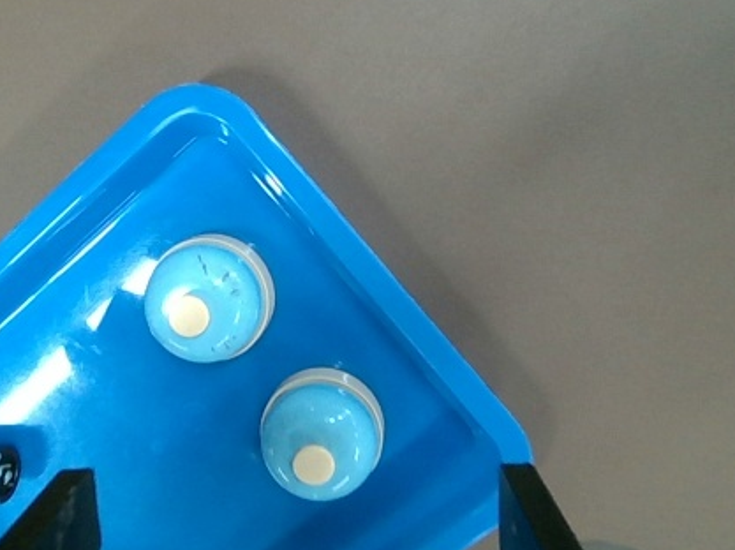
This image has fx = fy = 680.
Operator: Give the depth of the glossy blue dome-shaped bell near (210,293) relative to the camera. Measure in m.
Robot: 0.323 m, roughly.
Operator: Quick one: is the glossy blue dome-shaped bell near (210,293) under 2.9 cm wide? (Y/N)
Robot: N
